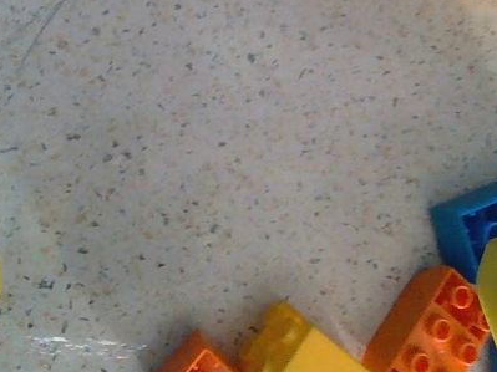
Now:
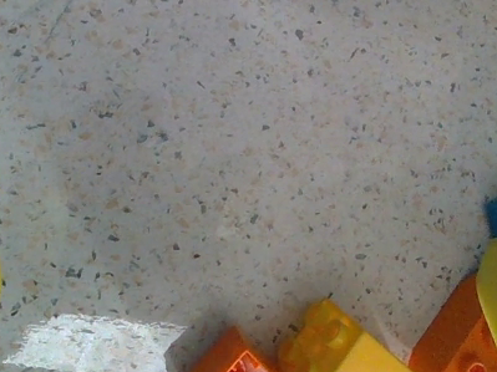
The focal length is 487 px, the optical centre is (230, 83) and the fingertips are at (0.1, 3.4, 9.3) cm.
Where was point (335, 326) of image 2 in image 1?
[287, 323]
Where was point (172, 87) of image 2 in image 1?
[135, 110]
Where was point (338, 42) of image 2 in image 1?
[287, 64]
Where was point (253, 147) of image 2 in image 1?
[211, 162]
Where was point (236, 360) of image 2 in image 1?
[196, 358]
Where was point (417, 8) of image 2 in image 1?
[360, 30]
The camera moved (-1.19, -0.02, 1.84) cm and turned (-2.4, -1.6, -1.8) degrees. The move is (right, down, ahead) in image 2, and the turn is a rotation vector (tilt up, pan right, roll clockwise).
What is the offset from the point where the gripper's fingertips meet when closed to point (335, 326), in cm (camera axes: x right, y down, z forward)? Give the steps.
In image 1: (287, 323)
Lens distortion: small
Without the rotation = (287, 323) rotated by (2.4, 1.6, 1.8) degrees = (292, 301)
Parallax in x = 292 - 335 = -43 px
Pixels from centre = 292 - 230 = 62 px
Depth = (focal length × move right - pixels from centre × move ahead) / parallax = (487 × (-1.19) - 62 × 1.84) / (-43) = (-579.53 - 114.08) / (-43) = -693.61 / (-43) = 16.1 cm
Right of the camera = (x - centre x) × depth / focal length = (335 - 230) × 16.1 / 487 = 3.5 cm
Down from the camera = (y - centre y) × depth / focal length = (326 - 83) × 16.1 / 487 = 8.0 cm
Offset = (right, down, depth) - fingertips = (3.5, 8.0, 16.1) - (0.1, 3.4, 9.3) = (3.4, 4.6, 6.8) cm
If I closed now, would that point be between the fingertips? no
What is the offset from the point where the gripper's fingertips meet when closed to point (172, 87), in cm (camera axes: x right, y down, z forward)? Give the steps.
In image 1: (135, 110)
Lens distortion: small
Without the rotation = (135, 110) rotated by (2.4, 1.6, 1.8) degrees = (149, 87)
Parallax in x = 149 - 172 = -23 px
Pixels from centre = 149 - 230 = -81 px
Depth = (focal length × move right - pixels from centre × move ahead) / parallax = (487 × (-1.19) - (-81) × 1.84) / (-23) = (-579.53 - (-149.04)) / (-23) = -430.49 / (-23) = 18.7 cm
Right of the camera = (x - centre x) × depth / focal length = (172 - 230) × 18.7 / 487 = -2.2 cm
Down from the camera = (y - centre y) × depth / focal length = (87 - 83) × 18.7 / 487 = 0.2 cm
Offset = (right, down, depth) - fingertips = (-2.2, 0.2, 18.7) - (0.1, 3.4, 9.3) = (-2.3, -3.2, 9.4) cm
If I closed now, would that point be between the fingertips? no
